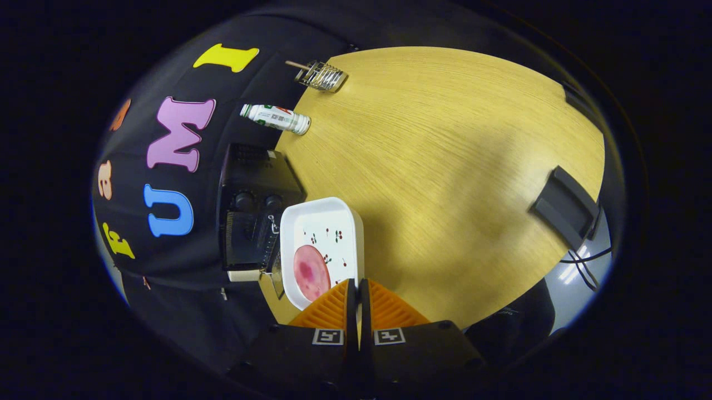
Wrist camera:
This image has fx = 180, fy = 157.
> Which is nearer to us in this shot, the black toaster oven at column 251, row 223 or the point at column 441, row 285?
the point at column 441, row 285
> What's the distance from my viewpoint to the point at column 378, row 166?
27 cm
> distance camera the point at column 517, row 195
14 cm
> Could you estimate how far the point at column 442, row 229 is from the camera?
20 cm
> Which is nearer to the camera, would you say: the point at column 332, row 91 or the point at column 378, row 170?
the point at column 378, row 170
